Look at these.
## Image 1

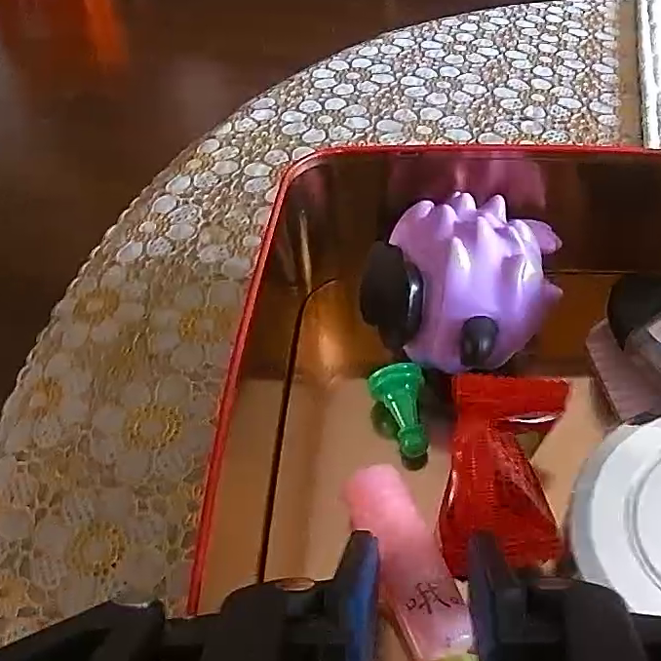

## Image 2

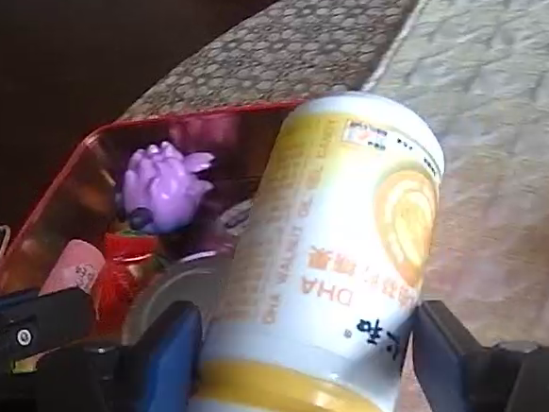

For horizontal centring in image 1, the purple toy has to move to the left.
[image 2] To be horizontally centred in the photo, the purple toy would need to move right.
